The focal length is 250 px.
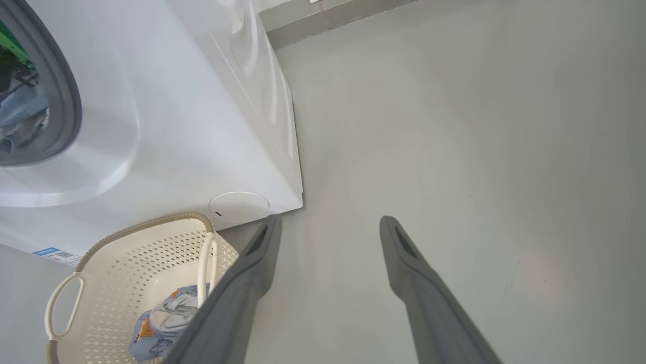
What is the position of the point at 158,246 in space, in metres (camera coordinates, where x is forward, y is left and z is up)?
(0.464, 0.305, -0.120)

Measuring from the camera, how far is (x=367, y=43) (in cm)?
78.7

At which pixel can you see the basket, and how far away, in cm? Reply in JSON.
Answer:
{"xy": [125, 263], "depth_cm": 46.2}

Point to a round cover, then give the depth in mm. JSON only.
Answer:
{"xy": [238, 206], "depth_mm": 452}

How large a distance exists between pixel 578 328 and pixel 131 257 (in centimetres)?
69.7

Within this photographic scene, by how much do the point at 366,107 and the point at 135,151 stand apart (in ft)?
1.595

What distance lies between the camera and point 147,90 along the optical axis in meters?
0.256

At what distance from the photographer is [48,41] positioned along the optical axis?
0.721 feet

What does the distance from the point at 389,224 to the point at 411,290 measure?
27 mm

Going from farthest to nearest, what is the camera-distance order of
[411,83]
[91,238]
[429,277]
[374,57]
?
[374,57], [411,83], [91,238], [429,277]

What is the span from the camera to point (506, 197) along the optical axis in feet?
1.317

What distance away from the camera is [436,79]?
607 mm

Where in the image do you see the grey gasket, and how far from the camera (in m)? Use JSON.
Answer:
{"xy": [70, 100], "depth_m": 0.267}

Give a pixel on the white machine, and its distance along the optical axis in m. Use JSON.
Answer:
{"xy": [192, 100], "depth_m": 0.273}

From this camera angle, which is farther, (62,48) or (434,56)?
(434,56)

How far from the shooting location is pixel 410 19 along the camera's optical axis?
0.800m

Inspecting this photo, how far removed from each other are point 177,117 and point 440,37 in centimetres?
73.9

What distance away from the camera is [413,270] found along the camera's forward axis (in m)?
0.074

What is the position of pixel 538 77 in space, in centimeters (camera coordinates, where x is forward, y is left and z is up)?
(51.9, -46.9, 22.6)

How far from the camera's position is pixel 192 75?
25.1 cm

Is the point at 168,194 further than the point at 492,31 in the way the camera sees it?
No
